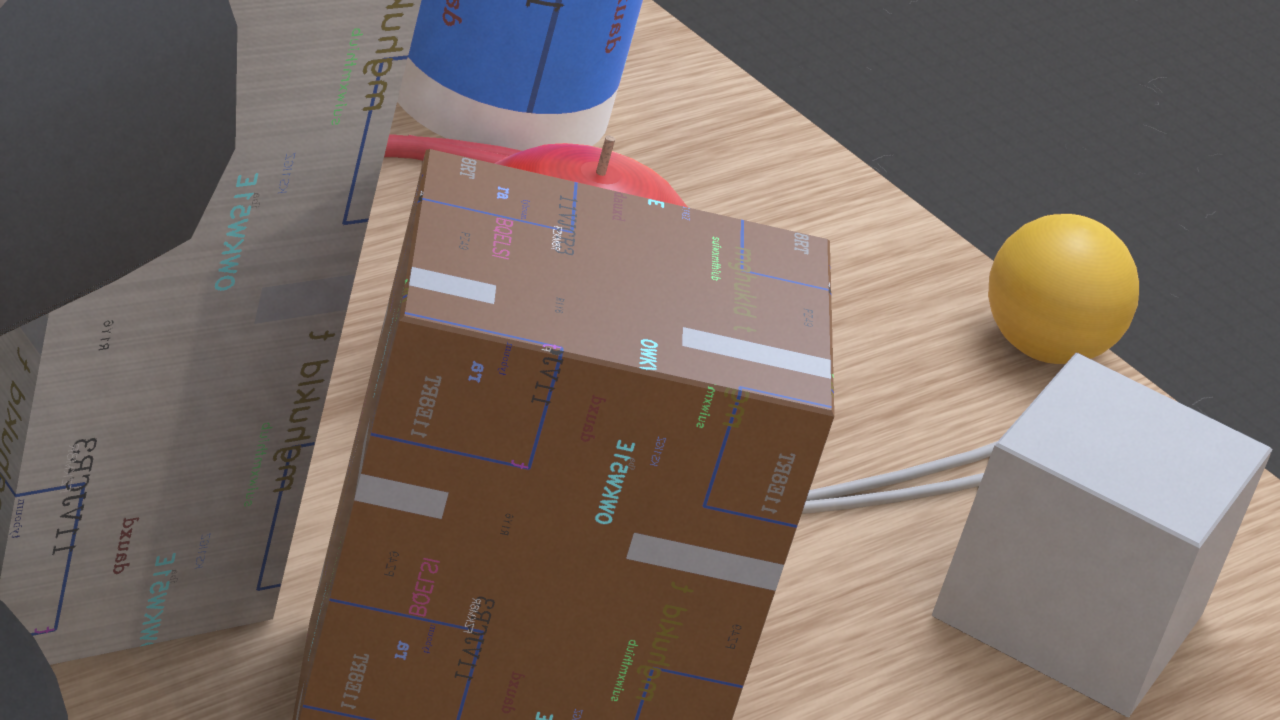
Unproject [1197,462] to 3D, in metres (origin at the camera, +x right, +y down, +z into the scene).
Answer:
(0.133, 0.025, 0.862)

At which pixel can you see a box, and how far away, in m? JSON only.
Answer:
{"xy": [571, 458], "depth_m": 0.709}

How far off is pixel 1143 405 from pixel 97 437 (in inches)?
10.54

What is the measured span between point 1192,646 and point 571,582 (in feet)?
0.744

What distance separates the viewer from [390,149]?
3.232 ft

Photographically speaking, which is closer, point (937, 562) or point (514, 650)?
point (514, 650)

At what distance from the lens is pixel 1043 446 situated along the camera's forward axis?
85.1 cm

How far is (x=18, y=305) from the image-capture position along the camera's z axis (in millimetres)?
624

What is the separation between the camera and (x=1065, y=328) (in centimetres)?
96.2

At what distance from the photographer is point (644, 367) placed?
0.698 m

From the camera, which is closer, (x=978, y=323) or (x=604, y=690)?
(x=604, y=690)

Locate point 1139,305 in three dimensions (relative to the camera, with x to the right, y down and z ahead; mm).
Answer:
(332, -36, 2395)

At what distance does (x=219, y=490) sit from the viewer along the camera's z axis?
2.555ft

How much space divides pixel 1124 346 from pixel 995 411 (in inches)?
55.37

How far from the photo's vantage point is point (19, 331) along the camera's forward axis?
73.4 centimetres

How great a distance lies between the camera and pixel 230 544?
0.791 metres

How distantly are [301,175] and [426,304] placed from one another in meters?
0.055

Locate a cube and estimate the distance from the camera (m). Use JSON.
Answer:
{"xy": [1100, 532], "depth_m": 0.844}

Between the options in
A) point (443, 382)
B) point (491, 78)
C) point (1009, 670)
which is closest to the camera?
point (443, 382)
